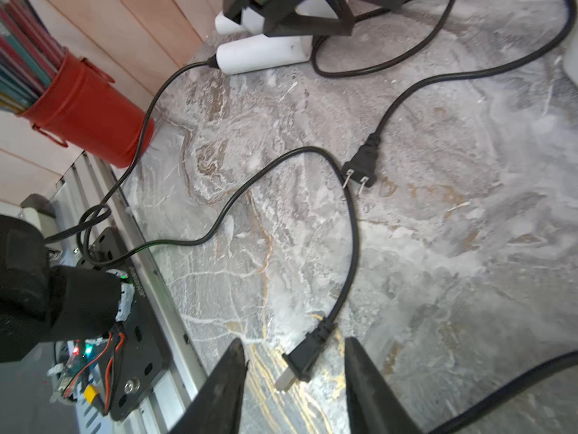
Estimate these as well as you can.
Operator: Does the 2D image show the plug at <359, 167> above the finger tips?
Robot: yes
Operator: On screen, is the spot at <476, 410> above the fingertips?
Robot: no
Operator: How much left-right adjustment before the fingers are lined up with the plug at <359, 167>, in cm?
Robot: right 4.7
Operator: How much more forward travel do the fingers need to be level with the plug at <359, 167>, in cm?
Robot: 12.0
